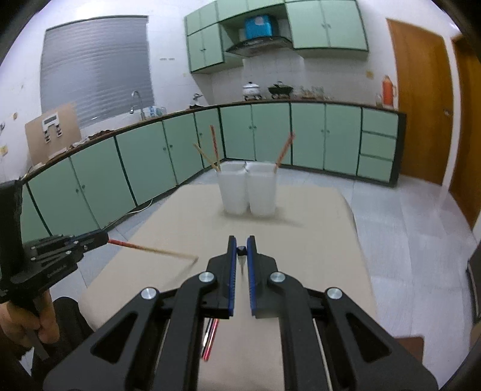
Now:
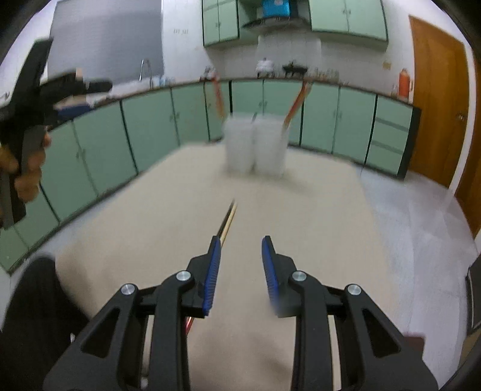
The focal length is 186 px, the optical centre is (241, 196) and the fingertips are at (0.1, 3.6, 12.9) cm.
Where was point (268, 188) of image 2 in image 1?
[263, 225]
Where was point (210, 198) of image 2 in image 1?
[212, 240]
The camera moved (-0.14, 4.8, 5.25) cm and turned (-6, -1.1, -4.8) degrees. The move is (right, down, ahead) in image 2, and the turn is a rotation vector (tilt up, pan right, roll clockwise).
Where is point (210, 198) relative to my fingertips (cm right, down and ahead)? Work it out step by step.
Same point in image 1: (212, 240)
Lens distortion: too large to triangulate
Depth: about 36.8 cm
Right of the camera = (x - centre x) * depth / focal length = (210 - 241) * 36.8 / 186 = -6.1 cm
Down from the camera = (y - centre y) * depth / focal length = (198 - 196) * 36.8 / 186 = 0.4 cm
From the fingertips = (right, down, depth) - fingertips = (-6.1, 0.4, 36.8) - (0.1, 3.6, 12.9) = (-6.2, -3.2, 23.9) cm
Would the fingertips close on that exact spot? no
